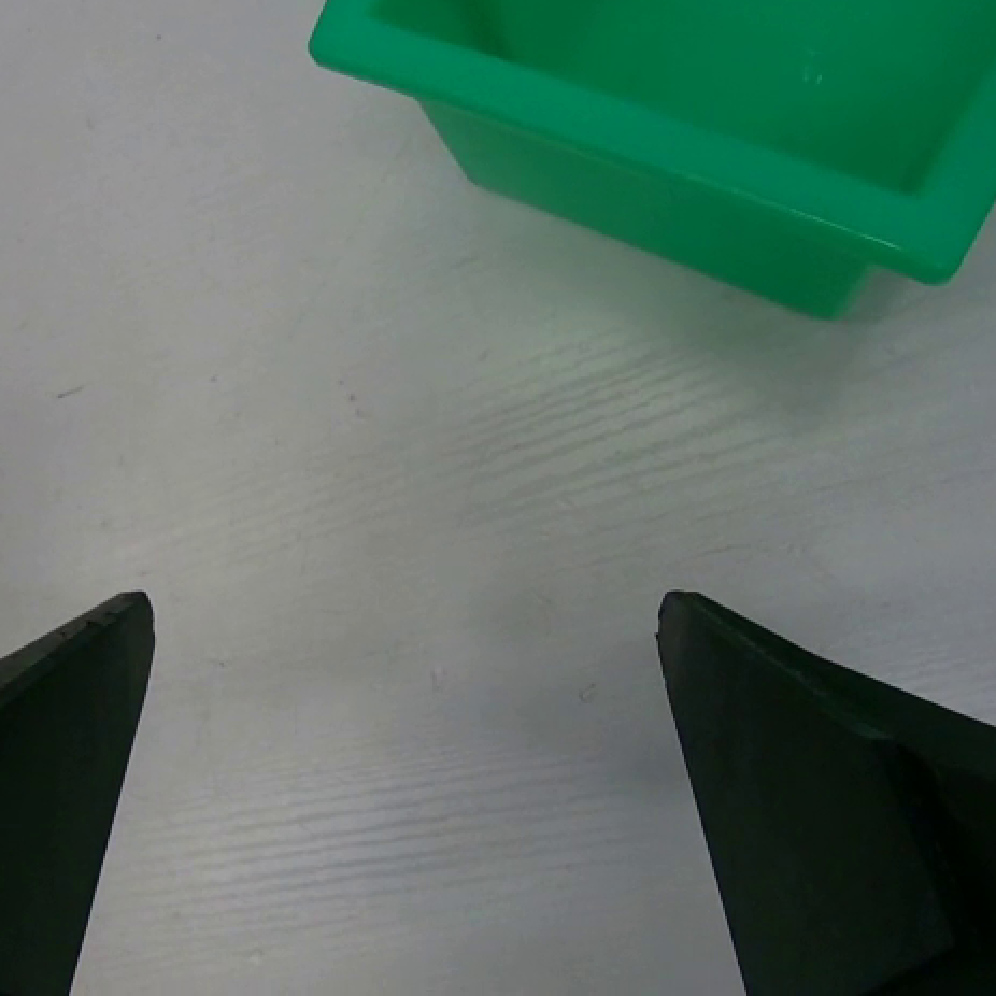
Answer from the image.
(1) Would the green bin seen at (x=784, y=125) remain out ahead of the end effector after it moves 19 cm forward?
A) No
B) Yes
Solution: A
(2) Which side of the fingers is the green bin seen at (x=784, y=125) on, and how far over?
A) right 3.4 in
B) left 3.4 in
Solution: A
